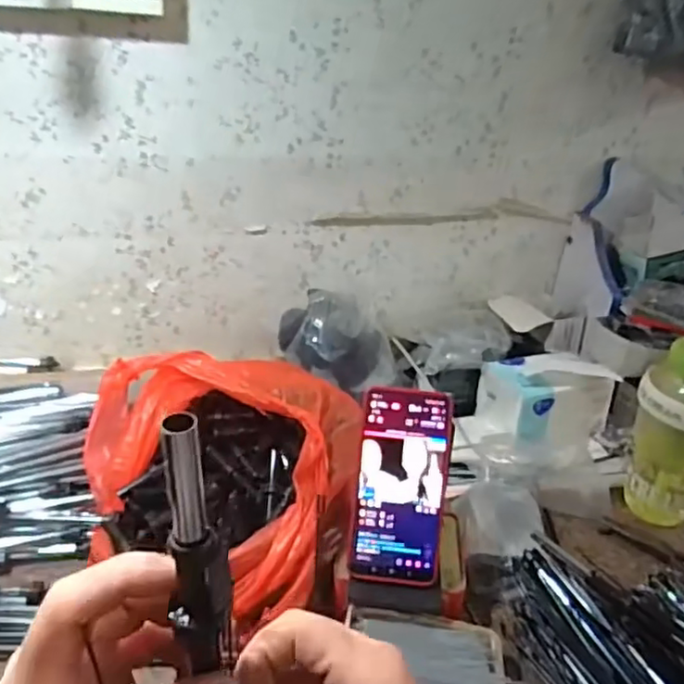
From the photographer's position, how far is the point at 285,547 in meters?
0.533

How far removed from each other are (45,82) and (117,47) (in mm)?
84

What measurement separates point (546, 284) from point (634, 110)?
0.882 feet

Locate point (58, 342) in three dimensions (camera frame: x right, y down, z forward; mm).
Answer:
(-368, 1, 821)

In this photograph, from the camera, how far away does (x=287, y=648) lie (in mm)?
245

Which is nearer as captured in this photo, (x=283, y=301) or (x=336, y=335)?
(x=336, y=335)

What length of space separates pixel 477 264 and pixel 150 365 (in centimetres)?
51.1

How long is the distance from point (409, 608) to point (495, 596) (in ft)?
0.384

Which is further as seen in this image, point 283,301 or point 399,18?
point 283,301

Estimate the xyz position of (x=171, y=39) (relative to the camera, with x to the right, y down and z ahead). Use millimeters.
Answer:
(-185, -328, 685)

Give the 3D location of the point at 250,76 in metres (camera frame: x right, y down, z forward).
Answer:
(-0.105, -0.304, 0.724)

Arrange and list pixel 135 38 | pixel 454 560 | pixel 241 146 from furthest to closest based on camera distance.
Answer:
pixel 241 146
pixel 135 38
pixel 454 560

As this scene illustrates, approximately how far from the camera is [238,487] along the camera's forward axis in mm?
628

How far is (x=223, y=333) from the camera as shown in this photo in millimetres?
878

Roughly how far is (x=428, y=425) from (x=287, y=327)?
0.311m

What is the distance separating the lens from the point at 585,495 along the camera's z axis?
734 mm

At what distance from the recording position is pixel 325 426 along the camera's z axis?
651mm

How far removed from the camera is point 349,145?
79.6 centimetres

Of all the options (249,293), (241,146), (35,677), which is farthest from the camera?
(249,293)

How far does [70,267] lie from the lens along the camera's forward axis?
0.774m

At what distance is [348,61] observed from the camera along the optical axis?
745 millimetres

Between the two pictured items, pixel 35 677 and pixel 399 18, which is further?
pixel 399 18

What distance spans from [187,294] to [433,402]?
41.8cm
